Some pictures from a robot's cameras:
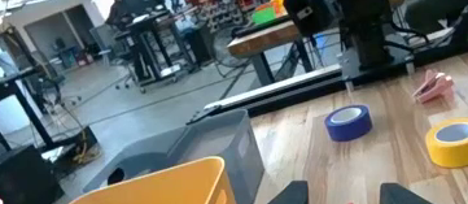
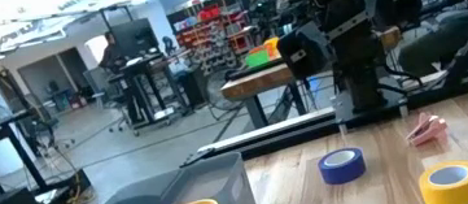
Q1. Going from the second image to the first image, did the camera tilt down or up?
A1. down

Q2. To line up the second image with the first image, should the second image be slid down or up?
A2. up

